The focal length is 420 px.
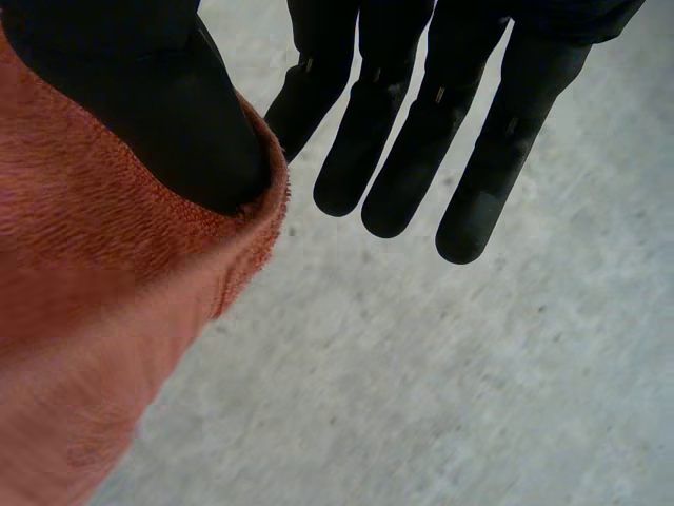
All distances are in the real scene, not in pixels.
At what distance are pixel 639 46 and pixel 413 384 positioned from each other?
32.02 inches

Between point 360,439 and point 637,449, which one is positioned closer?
point 360,439

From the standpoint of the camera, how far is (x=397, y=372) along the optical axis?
0.563m

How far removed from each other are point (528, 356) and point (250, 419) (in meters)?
0.419

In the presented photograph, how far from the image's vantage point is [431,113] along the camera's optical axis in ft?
0.422

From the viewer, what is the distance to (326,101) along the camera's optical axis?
0.137m

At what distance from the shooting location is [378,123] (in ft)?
0.438

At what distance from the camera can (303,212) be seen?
1.850 feet

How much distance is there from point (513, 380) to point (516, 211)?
0.263m

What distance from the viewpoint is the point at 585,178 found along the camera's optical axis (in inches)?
28.28

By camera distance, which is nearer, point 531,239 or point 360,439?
point 360,439

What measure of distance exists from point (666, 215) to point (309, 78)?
87.8 cm

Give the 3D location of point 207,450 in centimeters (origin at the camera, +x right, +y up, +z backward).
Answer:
(-14.5, -23.2, -47.7)

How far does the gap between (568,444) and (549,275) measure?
0.256m

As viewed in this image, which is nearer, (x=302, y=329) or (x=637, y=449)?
(x=302, y=329)

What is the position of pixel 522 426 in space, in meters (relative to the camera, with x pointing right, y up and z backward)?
(0.278, -0.260, -0.605)

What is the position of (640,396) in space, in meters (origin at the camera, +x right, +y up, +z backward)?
(0.505, -0.242, -0.674)

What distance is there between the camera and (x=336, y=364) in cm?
54.0

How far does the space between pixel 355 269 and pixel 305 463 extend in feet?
0.826

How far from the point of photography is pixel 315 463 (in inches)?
20.09

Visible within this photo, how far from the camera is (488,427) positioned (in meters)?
0.588
